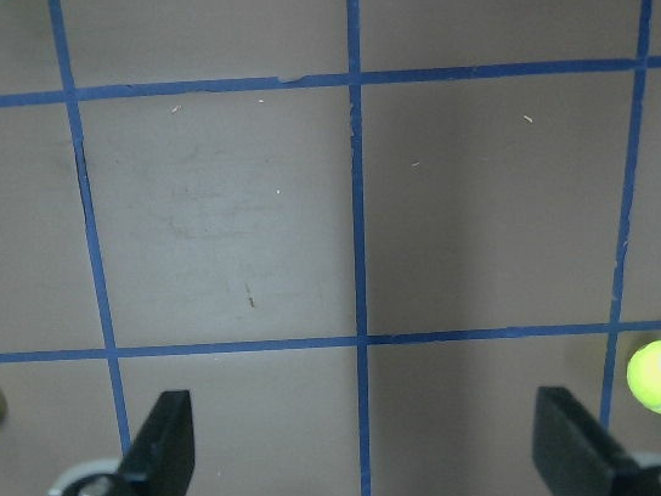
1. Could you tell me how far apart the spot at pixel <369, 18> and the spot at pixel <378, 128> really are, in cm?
about 8.8 centimeters
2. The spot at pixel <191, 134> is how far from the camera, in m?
about 0.494 meters
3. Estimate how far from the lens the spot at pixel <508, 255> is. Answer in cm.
about 52.7 centimeters
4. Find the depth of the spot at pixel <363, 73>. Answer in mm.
about 483 millimeters
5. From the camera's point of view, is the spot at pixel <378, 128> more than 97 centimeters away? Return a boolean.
false
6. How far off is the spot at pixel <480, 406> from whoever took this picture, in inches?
about 22.4 inches
